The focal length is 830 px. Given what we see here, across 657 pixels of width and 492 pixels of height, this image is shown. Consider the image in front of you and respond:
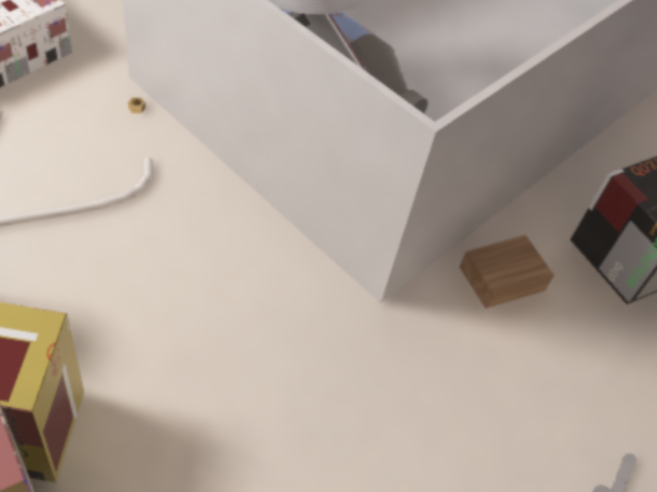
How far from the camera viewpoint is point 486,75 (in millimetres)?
754

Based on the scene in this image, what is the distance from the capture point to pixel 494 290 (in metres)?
0.59

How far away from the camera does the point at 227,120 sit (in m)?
0.62

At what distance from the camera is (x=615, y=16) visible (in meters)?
0.55

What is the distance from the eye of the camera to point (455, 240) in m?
0.63

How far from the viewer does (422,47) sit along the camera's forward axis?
2.518 ft

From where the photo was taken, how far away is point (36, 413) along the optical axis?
41.6 centimetres

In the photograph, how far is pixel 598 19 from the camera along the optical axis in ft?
1.77
